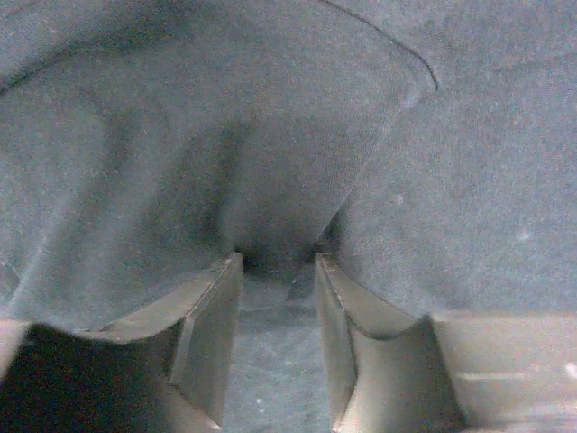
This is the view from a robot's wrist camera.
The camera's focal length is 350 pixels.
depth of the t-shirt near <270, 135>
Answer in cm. about 12.4 cm
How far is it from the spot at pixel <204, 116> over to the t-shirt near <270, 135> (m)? about 0.024 m
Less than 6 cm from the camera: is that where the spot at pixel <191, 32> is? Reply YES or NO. NO
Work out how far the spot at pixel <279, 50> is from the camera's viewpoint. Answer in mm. about 114 mm
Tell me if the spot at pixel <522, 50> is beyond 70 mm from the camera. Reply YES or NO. YES
